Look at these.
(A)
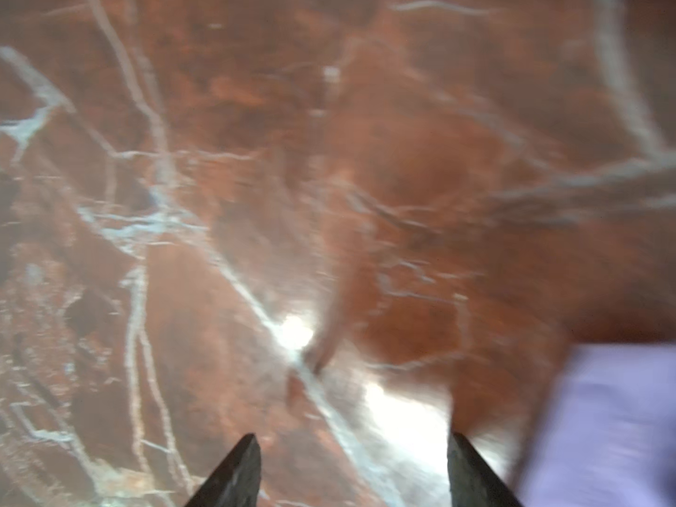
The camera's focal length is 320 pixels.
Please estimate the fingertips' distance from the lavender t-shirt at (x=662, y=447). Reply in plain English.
Approximately 82 millimeters.
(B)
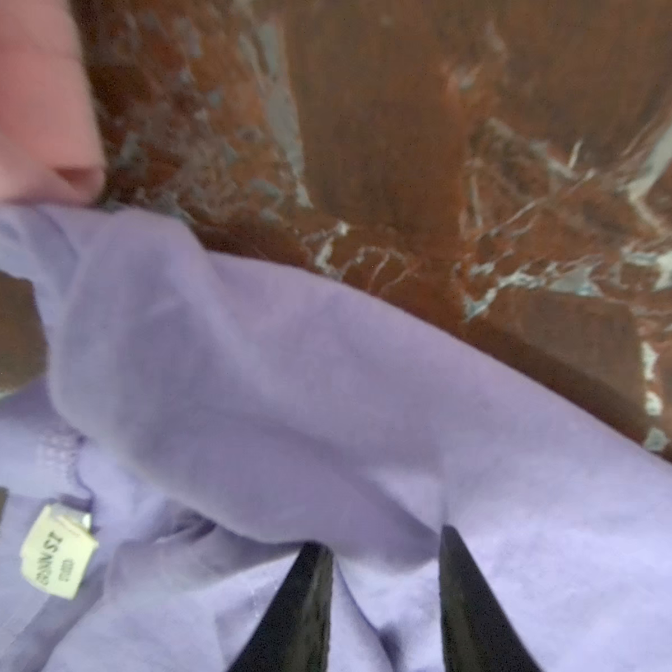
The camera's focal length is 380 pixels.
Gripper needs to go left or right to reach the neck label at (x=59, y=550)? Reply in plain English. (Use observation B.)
Pretty sure it's left.
